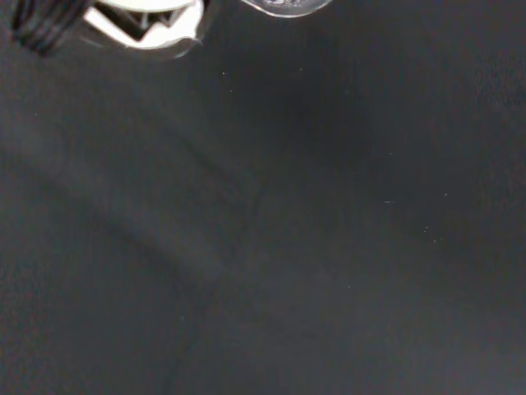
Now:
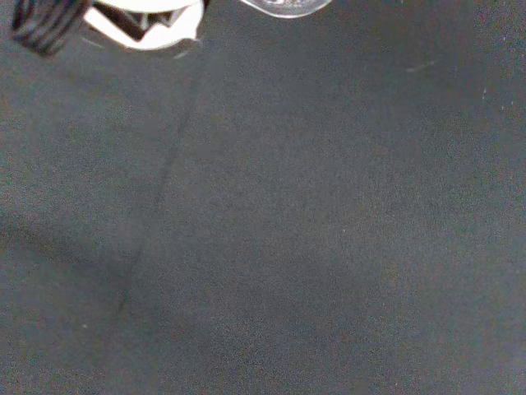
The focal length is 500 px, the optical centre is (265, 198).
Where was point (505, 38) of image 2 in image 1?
[448, 193]
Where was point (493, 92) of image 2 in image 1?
[433, 228]
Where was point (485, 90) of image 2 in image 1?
[429, 226]
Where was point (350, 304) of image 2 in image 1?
[325, 343]
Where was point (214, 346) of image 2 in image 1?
[248, 347]
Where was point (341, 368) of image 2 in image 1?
[312, 380]
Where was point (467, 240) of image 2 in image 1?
[397, 321]
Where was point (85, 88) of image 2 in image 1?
[209, 164]
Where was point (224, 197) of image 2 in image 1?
[270, 255]
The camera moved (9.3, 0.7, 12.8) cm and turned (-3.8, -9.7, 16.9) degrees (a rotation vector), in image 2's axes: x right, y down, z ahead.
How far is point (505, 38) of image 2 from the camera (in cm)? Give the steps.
Same point in image 1: (448, 193)
Lens distortion: small
With the camera's turn undone = (448, 193) rotated by (3.8, 9.7, -16.9) degrees = (536, 88)
Parallax in y = 88 − 38 = 50 px
Pixels from centre = 88 − 198 = -110 px
Depth = (focal length × move down − pixels from centre × move ahead) ÷ parallax = (500 × 0.7 − (-110) × 12.8) ÷ 50 = (350 − (-1408)) ÷ 50 = 1758 ÷ 50 = 35.2 cm
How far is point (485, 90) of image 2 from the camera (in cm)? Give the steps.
Same point in image 1: (429, 226)
Lens distortion: small
With the camera's turn undone = (429, 226) rotated by (3.8, 9.7, -16.9) degrees = (525, 128)
Parallax in x = 525 − 485 = 40 px
Pixels from centre = 525 − 265 = 260 px
Depth = (focal length × move right − pixels from centre × move ahead) ÷ parallax = (500 × 9.3 − 260 × 12.8) ÷ 40 = (4650 − 3328) ÷ 40 = 1322 ÷ 40 = 33.0 cm
